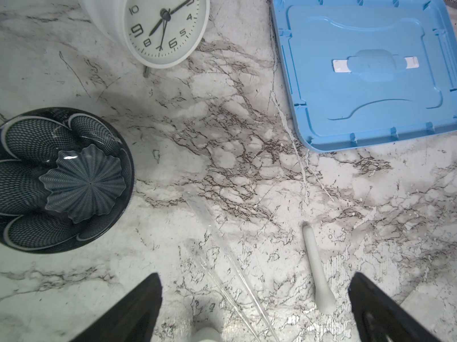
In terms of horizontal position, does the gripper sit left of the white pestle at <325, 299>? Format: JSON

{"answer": true}

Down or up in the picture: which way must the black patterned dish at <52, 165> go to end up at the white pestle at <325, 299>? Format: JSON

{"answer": "down"}

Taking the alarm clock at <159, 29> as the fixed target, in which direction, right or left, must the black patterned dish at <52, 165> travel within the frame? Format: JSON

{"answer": "right"}

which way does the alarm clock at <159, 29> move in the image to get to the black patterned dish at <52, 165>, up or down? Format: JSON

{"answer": "down"}

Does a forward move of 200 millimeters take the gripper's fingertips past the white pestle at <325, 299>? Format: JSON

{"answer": true}

